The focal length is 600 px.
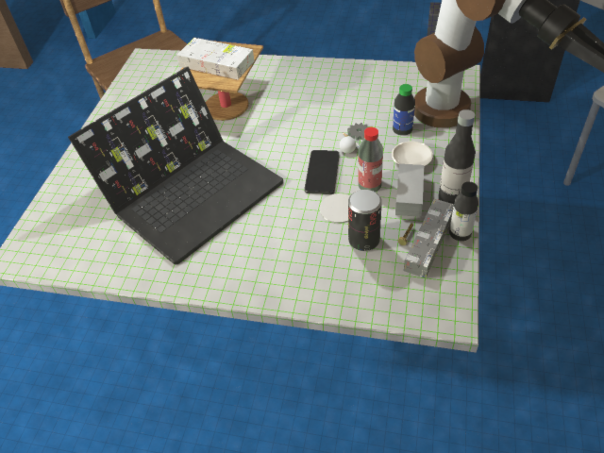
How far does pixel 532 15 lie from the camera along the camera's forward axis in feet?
3.537

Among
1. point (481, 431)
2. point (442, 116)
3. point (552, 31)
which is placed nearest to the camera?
point (552, 31)

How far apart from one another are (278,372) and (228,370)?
17.9 centimetres

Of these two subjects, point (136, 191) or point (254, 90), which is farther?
point (254, 90)

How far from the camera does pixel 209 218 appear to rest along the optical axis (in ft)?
4.319

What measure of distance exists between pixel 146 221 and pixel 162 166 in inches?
5.94

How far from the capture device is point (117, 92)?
66.16 inches

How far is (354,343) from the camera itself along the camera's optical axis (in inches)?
84.46

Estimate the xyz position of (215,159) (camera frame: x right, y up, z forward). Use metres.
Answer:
(-0.210, 0.162, 1.443)

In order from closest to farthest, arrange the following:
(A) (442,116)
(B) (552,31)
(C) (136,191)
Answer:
(B) (552,31) < (C) (136,191) < (A) (442,116)

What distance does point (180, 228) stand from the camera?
1.301m

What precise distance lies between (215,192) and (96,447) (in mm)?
1100

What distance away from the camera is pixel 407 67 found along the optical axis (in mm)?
1668

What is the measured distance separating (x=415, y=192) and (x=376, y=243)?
0.152 metres

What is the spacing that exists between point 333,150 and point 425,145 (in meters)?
0.217

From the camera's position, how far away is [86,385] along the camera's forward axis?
209.9 cm

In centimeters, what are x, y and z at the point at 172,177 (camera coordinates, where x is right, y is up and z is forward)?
(-30.9, 11.6, 141.2)

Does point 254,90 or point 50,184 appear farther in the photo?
point 254,90

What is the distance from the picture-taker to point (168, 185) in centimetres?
139.4

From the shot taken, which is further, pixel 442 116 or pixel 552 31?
pixel 442 116

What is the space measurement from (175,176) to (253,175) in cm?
18.9

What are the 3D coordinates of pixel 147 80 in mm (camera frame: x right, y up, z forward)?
(-446, 421, 1711)

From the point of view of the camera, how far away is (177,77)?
138.1 centimetres
